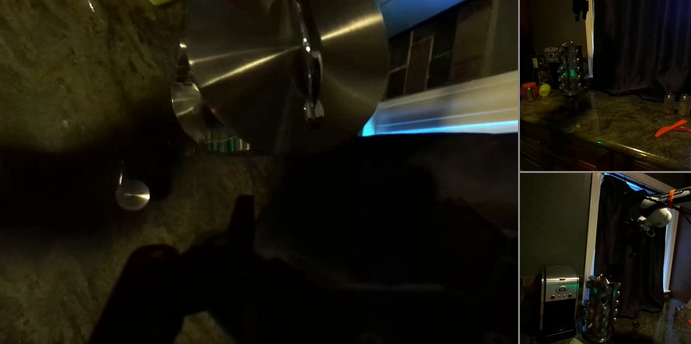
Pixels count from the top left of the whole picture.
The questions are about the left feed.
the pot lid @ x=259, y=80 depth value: 290 millimeters.
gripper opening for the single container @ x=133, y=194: 46 millimeters.
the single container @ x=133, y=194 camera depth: 490 millimeters.
